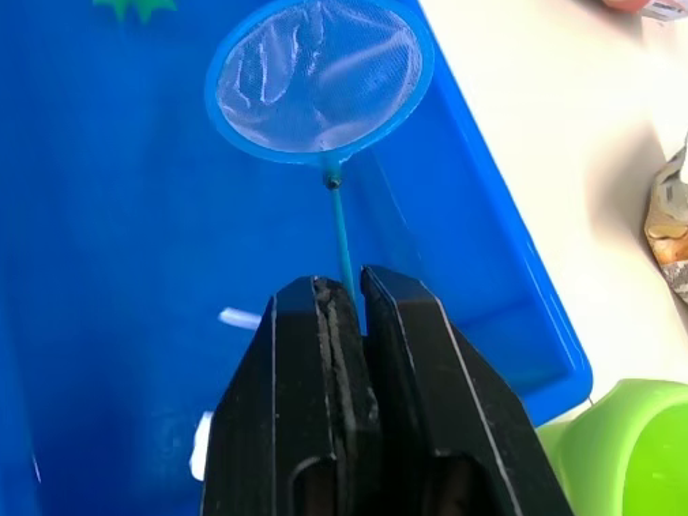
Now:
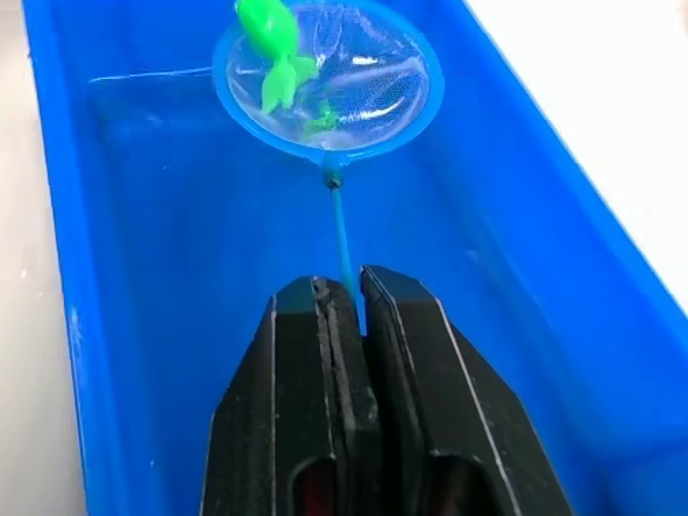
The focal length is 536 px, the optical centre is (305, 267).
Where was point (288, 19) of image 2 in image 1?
out of view
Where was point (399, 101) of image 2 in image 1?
moved
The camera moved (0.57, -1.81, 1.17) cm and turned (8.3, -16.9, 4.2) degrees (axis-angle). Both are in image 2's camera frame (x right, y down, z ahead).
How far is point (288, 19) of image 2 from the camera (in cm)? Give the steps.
Same point in image 1: out of view, so can't triangulate
Depth by eye ≈ 17.8 cm
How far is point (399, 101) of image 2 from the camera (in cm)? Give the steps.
Same point in image 1: it moved, so can't triangulate
Depth by eye ≈ 17.3 cm
